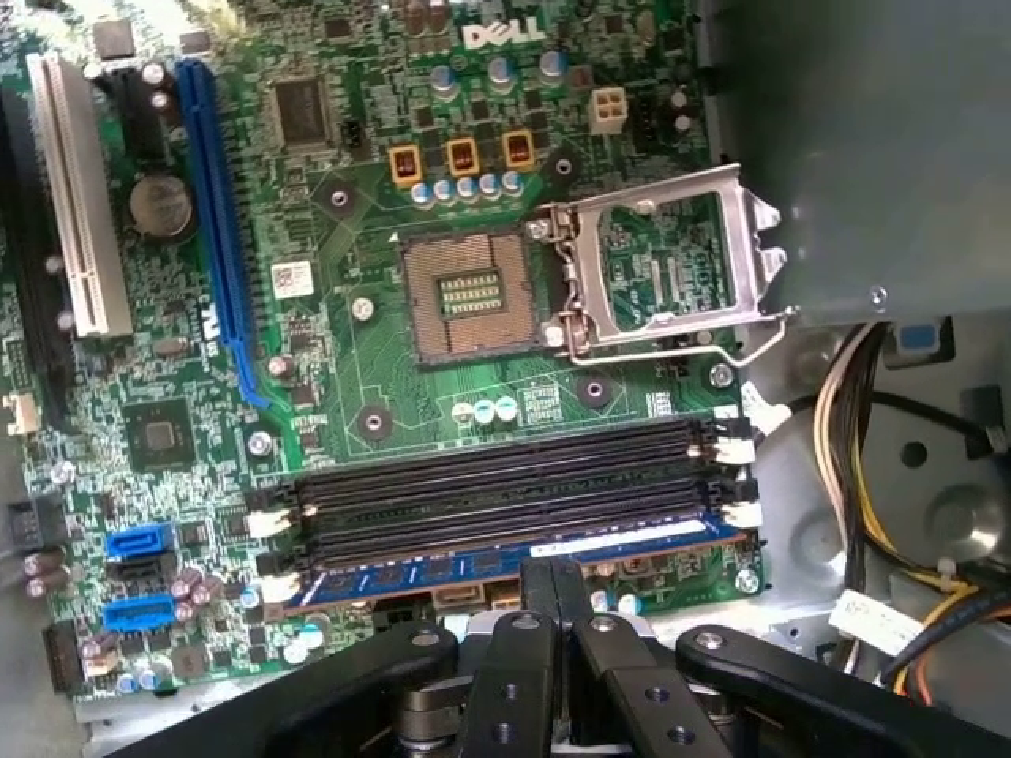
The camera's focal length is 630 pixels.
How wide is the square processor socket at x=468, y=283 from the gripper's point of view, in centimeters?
4.0 centimeters or so.
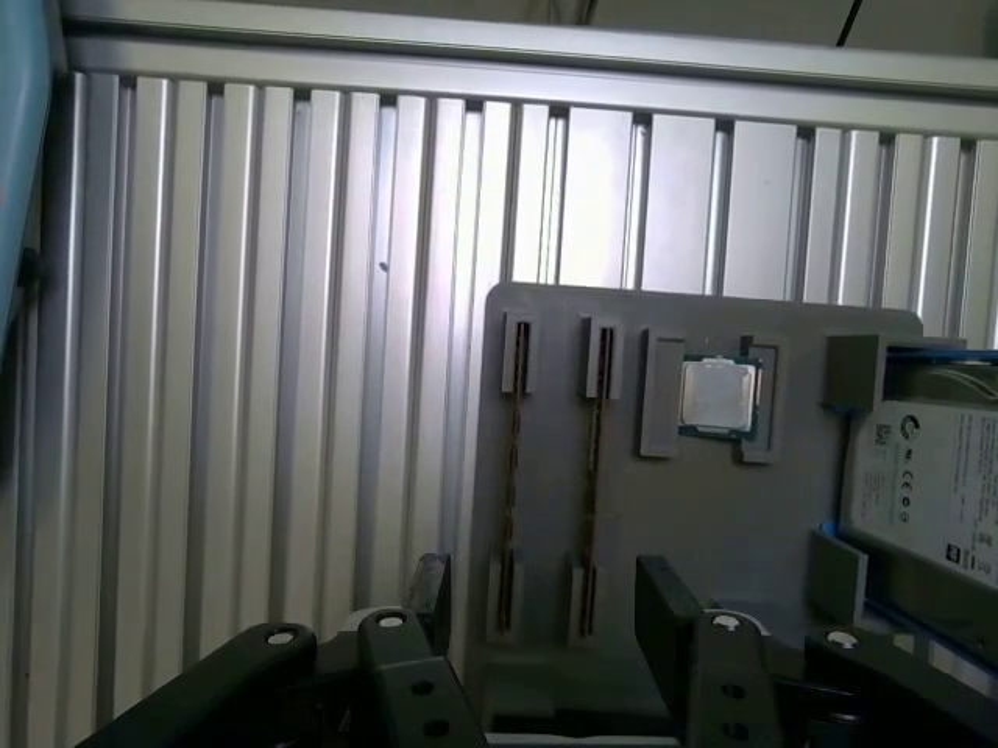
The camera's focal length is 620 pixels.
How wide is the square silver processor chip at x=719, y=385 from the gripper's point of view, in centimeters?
3.2 centimeters or so.
